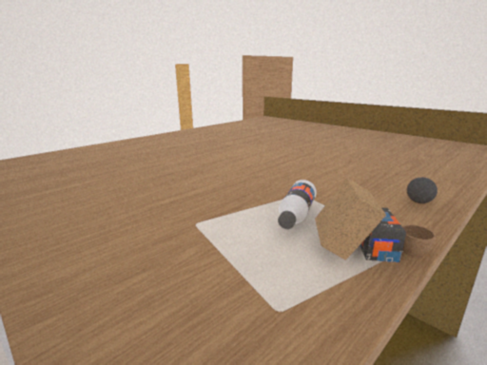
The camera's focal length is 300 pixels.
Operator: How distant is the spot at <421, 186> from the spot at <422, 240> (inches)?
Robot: 8.4
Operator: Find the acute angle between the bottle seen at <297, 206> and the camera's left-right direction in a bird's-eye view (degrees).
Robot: 67
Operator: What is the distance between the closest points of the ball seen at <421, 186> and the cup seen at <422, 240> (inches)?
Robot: 6.3
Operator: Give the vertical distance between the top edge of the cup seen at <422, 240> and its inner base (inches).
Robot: 1.1
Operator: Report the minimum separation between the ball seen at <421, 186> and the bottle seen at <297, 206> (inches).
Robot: 7.7
